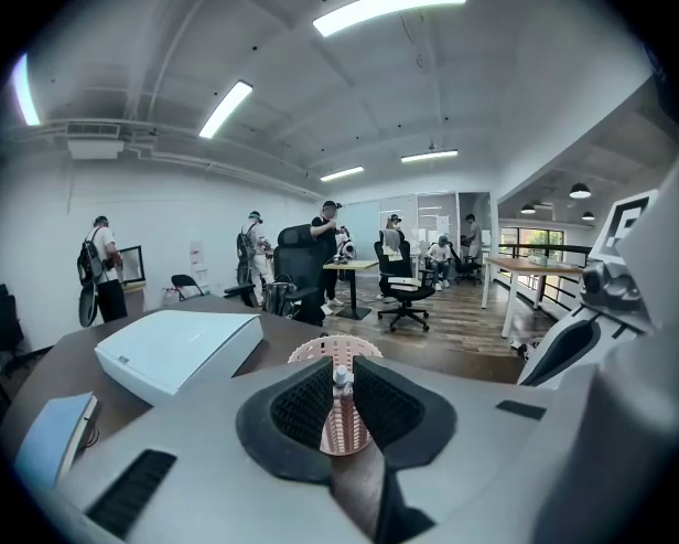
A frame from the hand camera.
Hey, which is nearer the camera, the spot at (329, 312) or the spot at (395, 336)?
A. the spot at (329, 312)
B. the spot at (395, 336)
B.
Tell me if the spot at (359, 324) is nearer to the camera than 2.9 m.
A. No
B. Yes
B.
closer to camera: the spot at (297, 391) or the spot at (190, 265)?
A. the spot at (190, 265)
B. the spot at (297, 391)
B.
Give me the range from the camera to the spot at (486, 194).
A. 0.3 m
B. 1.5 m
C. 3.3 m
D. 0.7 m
C.
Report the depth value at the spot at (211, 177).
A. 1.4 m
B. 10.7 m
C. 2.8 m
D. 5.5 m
C.
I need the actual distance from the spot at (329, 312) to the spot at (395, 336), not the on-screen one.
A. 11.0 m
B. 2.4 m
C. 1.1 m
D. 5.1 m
C.
